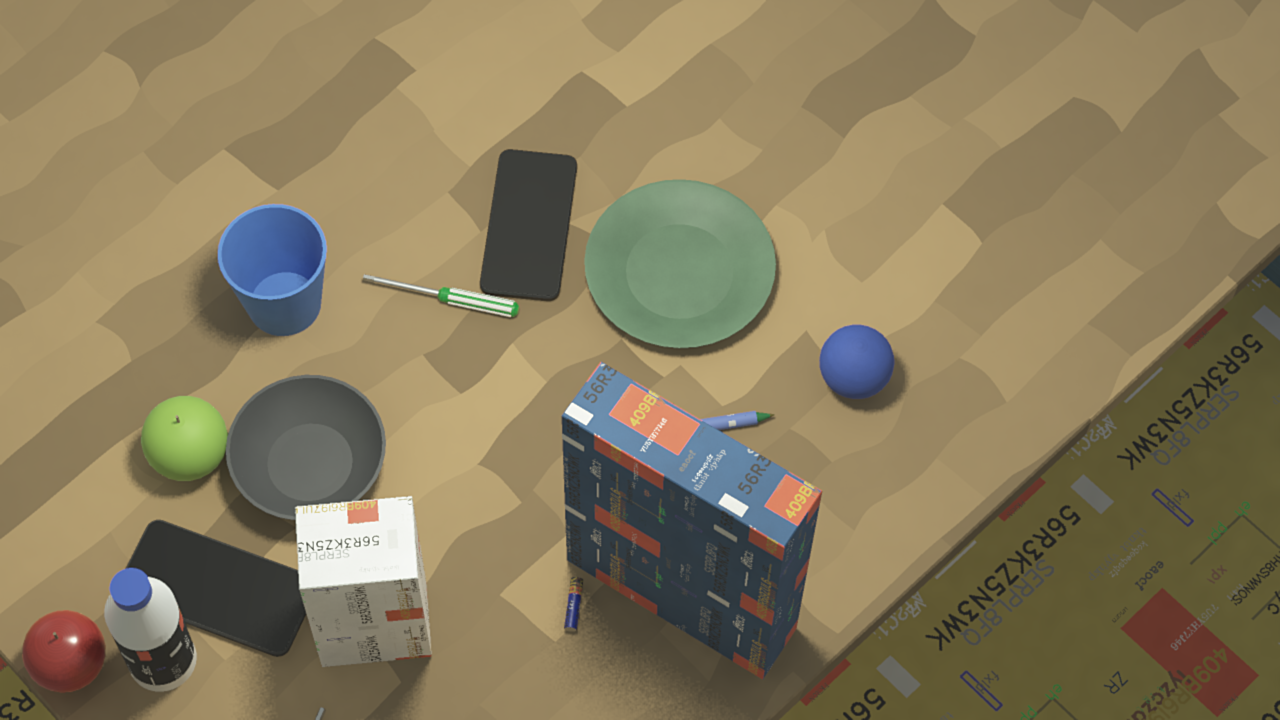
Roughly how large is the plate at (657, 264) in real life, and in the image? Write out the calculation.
Real size ≈ 16.4 cm
Opposite edges: (585, 270), (774, 256)
Size in the image = √((774 − 585)² + (270 − 256)²) = 190 px
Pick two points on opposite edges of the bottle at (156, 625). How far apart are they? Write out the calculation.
Real size ≈ 5.3 cm
Opposite edges: (116, 643), (181, 615)
Size in the image = √((181 − 116)² + (643 − 615)²) = 71 px
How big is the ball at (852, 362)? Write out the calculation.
Real size ≈ 6.1 cm
Opposite edges: (819, 362), (893, 362)
Size in the image = 893 − 819 = 74 px
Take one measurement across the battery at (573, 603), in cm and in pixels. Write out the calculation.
Real size ≈ 4.4 cm
Opposite edges: (570, 630), (577, 577)
Size in the image = √((577 − 570)² + (630 − 577)²) = 53 px
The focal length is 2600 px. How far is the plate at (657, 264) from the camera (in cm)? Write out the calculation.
Distance from the camera = focal length × real size / size in the image = 2600 × 16.4 / 190 = 224.4 cm
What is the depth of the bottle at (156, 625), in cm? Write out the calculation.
Distance from the camera = focal length × real size / size in the image = 2600 × 5.3 / 71 = 194.1 cm
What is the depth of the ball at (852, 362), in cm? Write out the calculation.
Distance from the camera = focal length × real size / size in the image = 2600 × 6.1 / 74 = 214.3 cm
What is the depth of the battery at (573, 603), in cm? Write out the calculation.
Distance from the camera = focal length × real size / size in the image = 2600 × 4.4 / 53 = 215.8 cm
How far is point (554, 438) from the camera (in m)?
2.186
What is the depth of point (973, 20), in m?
2.376
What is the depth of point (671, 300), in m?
2.240
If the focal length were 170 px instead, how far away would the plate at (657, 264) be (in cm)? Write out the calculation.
Distance from the camera = focal length × real size / size in the image = 170 × 16.4 / 190 = 14.7 cm
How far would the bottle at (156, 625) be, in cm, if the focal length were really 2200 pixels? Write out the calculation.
Distance from the camera = focal length × real size / size in the image = 2200 × 5.3 / 71 = 164.2 cm
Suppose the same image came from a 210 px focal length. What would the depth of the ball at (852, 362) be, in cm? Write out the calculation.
Distance from the camera = focal length × real size / size in the image = 210 × 6.1 / 74 = 17.3 cm
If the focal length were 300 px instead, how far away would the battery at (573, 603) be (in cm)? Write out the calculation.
Distance from the camera = focal length × real size / size in the image = 300 × 4.4 / 53 = 24.9 cm
